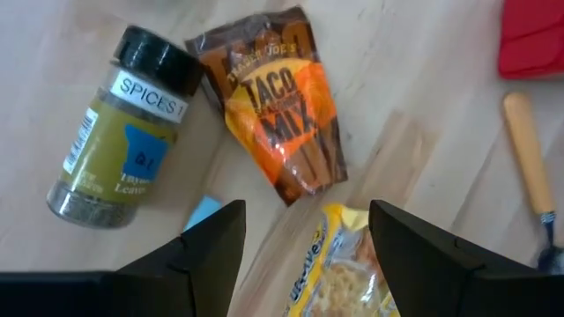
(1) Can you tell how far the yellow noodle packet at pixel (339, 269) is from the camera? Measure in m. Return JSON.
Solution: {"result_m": 0.176}
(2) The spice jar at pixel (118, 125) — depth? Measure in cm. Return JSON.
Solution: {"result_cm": 13.8}
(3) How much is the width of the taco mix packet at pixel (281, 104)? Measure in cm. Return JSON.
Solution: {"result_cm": 7.0}
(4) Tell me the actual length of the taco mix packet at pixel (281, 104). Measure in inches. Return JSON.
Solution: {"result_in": 4.7}
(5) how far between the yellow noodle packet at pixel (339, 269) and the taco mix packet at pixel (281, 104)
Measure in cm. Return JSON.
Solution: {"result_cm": 10.8}
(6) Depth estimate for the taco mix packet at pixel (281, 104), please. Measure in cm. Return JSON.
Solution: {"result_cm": 17.1}
